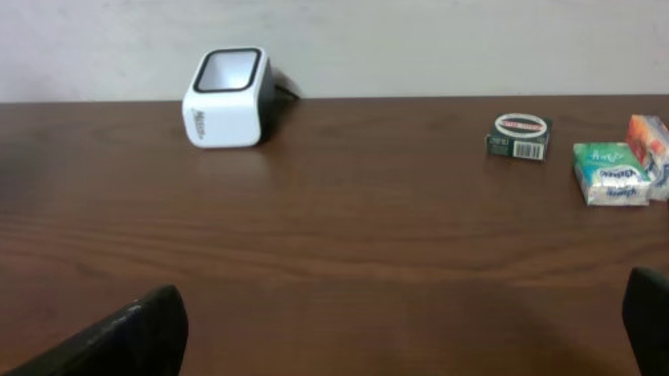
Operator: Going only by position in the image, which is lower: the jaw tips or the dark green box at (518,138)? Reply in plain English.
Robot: In the image, the jaw tips appear lower than the dark green box at (518,138).
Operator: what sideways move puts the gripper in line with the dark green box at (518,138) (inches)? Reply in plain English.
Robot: The lateral offset of the dark green box at (518,138) from the gripper fingertips is 5.0 in right.
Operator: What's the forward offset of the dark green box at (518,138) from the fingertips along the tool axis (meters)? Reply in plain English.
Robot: The fingertips would draw even with the dark green box at (518,138) after a forward move of 0.350 m.
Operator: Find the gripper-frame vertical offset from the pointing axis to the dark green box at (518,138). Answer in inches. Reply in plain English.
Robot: The gripper's vertical error to the dark green box at (518,138), expressed in its own frame, is 3.8 in down.
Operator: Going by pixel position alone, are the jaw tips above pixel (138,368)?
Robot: Yes.
